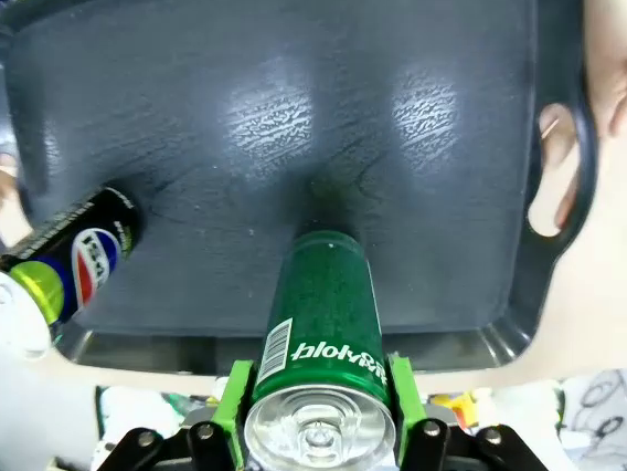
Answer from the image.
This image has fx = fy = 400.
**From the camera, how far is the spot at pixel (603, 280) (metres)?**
Approx. 0.445 m

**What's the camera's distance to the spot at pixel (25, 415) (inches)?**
Approx. 89.8 in

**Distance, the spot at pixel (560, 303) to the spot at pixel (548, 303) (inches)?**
Approx. 0.8 in

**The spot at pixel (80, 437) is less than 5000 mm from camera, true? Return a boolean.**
True

